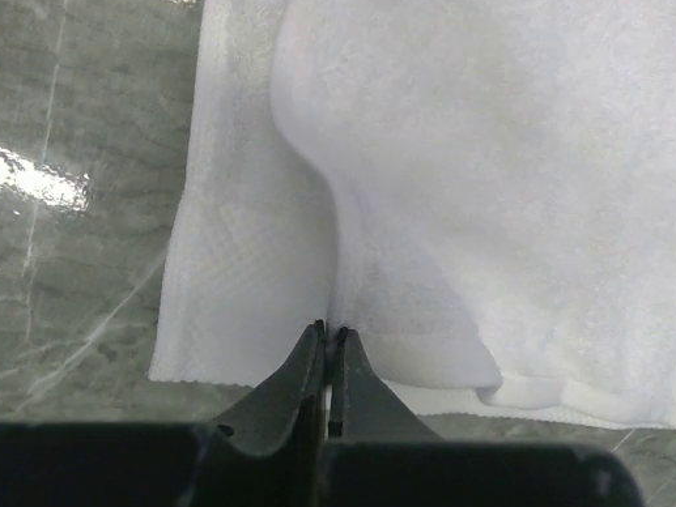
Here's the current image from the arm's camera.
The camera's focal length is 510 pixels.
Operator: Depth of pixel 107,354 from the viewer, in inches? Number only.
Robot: 7.7
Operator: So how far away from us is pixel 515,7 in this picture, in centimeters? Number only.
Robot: 18.8
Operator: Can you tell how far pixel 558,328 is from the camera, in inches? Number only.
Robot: 9.6
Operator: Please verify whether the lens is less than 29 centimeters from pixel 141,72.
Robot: Yes.
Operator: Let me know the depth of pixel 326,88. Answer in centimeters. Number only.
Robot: 18.1
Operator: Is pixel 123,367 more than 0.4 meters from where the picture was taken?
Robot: No.
